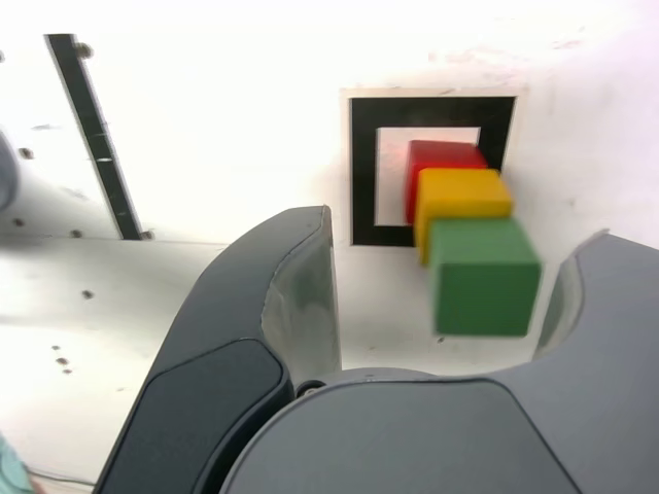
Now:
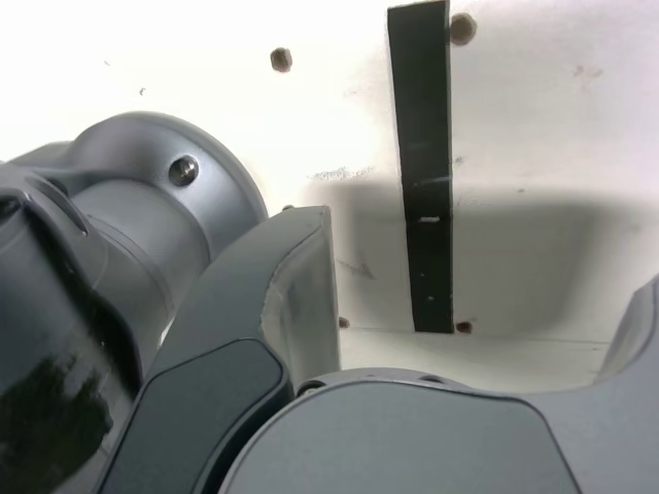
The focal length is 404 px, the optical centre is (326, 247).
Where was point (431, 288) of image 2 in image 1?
[120, 206]
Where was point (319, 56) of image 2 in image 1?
[19, 55]
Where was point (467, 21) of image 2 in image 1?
[88, 47]
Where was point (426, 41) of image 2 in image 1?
[71, 55]
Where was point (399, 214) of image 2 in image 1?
[87, 155]
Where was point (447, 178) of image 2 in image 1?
[103, 134]
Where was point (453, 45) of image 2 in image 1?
[82, 58]
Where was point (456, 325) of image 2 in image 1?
[142, 233]
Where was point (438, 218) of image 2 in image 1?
[109, 159]
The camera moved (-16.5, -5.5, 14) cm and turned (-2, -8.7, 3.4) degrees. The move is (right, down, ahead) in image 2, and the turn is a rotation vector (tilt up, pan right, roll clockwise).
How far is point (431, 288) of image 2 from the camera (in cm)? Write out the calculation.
Match in image 1: (120, 206)
Lens distortion: small
Without the rotation = (120, 206) rotated by (2, 8.7, -3.4) degrees = (189, 205)
Disparity in x = 189 - 431 = -242 px
Pixels from centre = 189 - 326 = -137 px
Depth = (focal length * move right - pixels from centre * move ahead) / disparity = (404 * (-16.5) - (-137) * 14) / (-242) = (-6666 - (-1918)) / (-242) = -4748 / (-242) = 19.6 cm
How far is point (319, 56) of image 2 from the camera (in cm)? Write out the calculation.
Match in image 1: (19, 55)
Lens distortion: small
Without the rotation = (19, 55) rotated by (2, 8.7, -3.4) degrees = (93, 72)
Disparity in x = 93 - 319 = -226 px
Pixels from centre = 93 - 326 = -233 px
Depth = (focal length * move right - pixels from centre * move ahead) / disparity = (404 * (-16.5) - (-233) * 14) / (-226) = (-6666 - (-3262)) / (-226) = -3404 / (-226) = 15.1 cm
